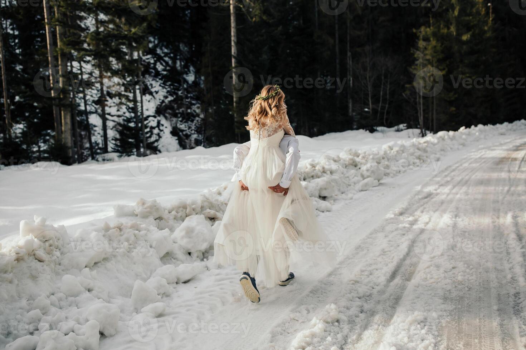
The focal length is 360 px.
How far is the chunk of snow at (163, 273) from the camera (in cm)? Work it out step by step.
Edge pixels: (152, 274), (176, 274)
Actual size ~ 25.3 cm
Size in pixels = 176 - 152 = 24 px
Depth = focal length * actual size / size in pixels = 360 * 25.3 / 24 = 379.5 cm
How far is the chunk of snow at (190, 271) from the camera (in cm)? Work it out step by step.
Edge pixels: (176, 273), (205, 270)
Actual size ~ 31.2 cm
Size in pixels = sqrt((205 - 176)**2 + (273 - 270)**2) = 29 px
Depth = focal length * actual size / size in pixels = 360 * 31.2 / 29 = 387.3 cm
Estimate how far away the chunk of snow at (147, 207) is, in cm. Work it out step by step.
Edge pixels: (134, 208), (164, 210)
Actual size ~ 38.1 cm
Size in pixels = sqrt((164 - 134)**2 + (210 - 208)**2) = 30 px
Depth = focal length * actual size / size in pixels = 360 * 38.1 / 30 = 457.2 cm
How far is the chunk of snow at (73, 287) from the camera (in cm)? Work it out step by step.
Edge pixels: (60, 288), (84, 289)
Actual size ~ 21.6 cm
Size in pixels = sqrt((84 - 60)**2 + (289 - 288)**2) = 24 px
Depth = focal length * actual size / size in pixels = 360 * 21.6 / 24 = 324.0 cm
